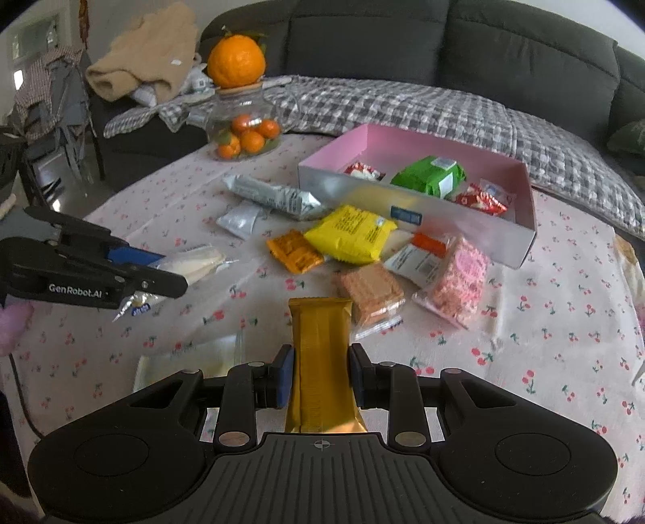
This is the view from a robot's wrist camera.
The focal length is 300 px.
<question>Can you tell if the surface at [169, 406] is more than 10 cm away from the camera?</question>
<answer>Nope</answer>
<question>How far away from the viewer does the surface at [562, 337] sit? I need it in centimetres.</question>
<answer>18.6 cm</answer>
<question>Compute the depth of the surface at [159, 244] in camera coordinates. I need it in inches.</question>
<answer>11.8 in</answer>
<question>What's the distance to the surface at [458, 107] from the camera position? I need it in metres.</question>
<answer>0.476 m</answer>
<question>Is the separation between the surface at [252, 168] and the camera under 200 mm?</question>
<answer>Nope</answer>
